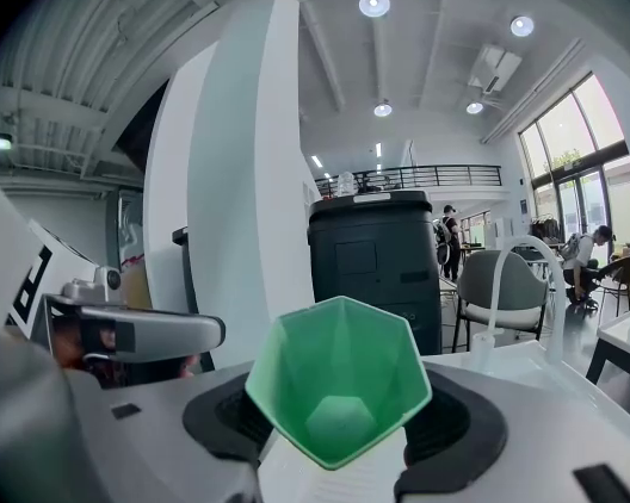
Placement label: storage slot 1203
### The point at [328, 134] closer than the point at [368, 284]? Answer yes or no.
no

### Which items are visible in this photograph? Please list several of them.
Cup, chair, bin, gripper, people, windows, ceiling lights.

### How much distance separates the camera from the point @ [339, 374]?
0.10 meters

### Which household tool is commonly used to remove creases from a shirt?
A clothes iron.

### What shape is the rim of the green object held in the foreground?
The rim is polygonal, with straight sides and distinct corners.

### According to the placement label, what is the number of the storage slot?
The storage slot number is 1203.

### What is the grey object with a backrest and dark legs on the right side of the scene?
It is a chair.

### Distance of the point at [247, 190] from the lens?
0.33 meters

### What's the range from the camera to the point at [315, 131]?
5.48 meters

